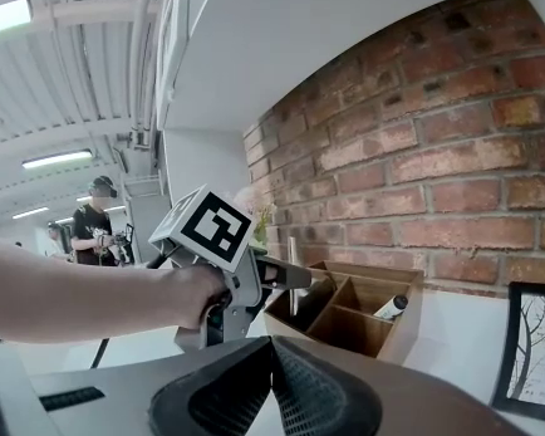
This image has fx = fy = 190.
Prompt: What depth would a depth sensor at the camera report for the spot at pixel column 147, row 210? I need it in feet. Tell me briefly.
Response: Roughly 7.1 feet.

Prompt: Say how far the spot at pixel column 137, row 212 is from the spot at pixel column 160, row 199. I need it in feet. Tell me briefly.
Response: I'd say 1.1 feet.

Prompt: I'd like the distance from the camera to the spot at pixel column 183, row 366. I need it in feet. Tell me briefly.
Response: The camera is 0.2 feet from the spot at pixel column 183, row 366.

